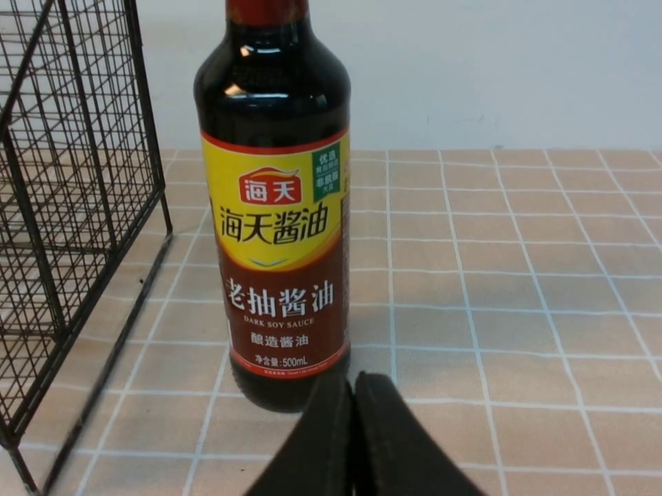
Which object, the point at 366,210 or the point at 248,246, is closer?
the point at 248,246

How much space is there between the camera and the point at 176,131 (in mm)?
624

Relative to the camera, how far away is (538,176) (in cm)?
57.0

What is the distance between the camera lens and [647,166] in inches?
23.23

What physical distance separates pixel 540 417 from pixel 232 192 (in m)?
0.207

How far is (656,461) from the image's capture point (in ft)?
1.036

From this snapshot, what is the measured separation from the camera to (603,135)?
625 mm

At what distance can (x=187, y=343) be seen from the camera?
1.258 feet

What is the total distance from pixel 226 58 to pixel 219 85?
11mm

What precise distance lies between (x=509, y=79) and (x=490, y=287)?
249 millimetres

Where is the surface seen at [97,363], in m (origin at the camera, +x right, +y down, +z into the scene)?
(-0.138, 0.068, 0.368)

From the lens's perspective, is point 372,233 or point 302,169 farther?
point 372,233

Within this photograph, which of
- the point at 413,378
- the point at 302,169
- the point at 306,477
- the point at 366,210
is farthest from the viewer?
the point at 366,210

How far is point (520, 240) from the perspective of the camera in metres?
0.485

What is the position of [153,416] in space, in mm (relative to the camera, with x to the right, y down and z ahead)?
(-96, 91, 336)

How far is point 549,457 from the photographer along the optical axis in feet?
1.037

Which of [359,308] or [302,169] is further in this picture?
[359,308]

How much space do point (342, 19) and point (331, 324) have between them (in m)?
0.342

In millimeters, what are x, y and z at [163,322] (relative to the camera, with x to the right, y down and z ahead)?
(-108, 48, 401)

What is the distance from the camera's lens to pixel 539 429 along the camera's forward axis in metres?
0.331

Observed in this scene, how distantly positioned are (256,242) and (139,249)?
0.744 feet

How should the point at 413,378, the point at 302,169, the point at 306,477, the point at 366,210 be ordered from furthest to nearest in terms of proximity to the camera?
1. the point at 366,210
2. the point at 413,378
3. the point at 302,169
4. the point at 306,477

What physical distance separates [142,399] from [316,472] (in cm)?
28.8
